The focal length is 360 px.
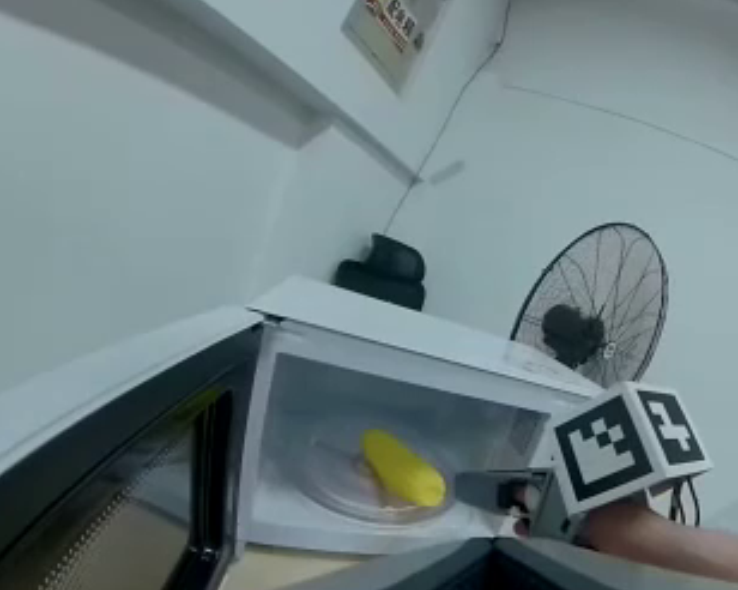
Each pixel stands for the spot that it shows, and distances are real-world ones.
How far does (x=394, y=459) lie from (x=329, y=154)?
1169mm

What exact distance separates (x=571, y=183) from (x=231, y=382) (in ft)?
5.590

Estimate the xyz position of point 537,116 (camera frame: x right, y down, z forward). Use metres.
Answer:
(0.765, -0.913, 1.605)

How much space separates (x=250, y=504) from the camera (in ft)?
1.058

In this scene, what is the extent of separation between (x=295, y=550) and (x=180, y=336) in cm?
29.3

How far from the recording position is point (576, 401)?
0.334 m

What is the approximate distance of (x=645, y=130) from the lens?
4.408 ft

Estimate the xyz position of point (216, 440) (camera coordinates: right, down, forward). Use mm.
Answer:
(-115, 100, 255)

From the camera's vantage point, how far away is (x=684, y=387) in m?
1.151

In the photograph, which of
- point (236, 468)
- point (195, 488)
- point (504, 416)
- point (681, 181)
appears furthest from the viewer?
point (681, 181)

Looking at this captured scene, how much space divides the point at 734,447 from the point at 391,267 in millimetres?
1813

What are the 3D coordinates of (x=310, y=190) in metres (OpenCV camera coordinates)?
(-0.214, -0.370, 1.345)

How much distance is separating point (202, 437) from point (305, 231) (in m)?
1.195

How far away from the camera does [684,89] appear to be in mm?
1260

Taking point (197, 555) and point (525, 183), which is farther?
point (525, 183)

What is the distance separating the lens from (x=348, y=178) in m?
1.448

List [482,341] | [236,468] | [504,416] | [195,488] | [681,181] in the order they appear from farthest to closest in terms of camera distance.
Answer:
[681,181], [482,341], [504,416], [236,468], [195,488]

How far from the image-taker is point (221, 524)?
269 millimetres

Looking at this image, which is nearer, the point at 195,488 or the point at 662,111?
the point at 195,488

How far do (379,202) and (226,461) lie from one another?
1491 mm

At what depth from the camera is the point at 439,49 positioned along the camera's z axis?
4.880 ft

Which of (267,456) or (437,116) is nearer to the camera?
(267,456)

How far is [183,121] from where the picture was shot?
0.965 metres
